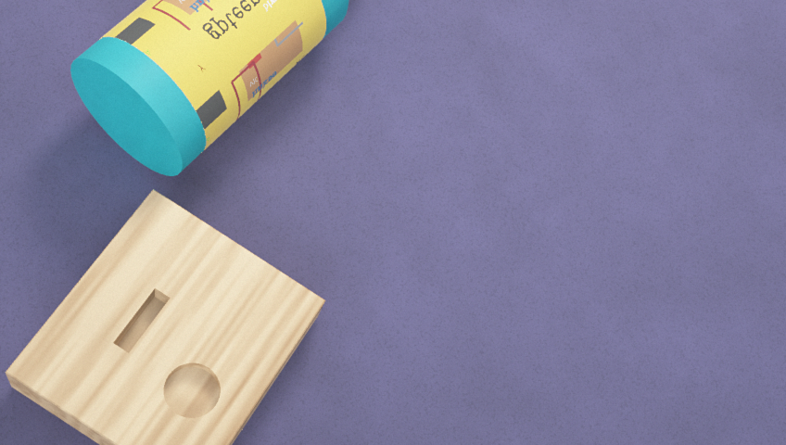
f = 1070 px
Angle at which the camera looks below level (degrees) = 64 deg
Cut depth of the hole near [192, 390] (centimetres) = 0.6 cm
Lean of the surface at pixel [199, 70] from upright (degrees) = 62 deg
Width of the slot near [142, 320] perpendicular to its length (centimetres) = 0.8 cm
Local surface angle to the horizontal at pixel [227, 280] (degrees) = 0 deg
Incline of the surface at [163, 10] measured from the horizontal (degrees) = 26 deg
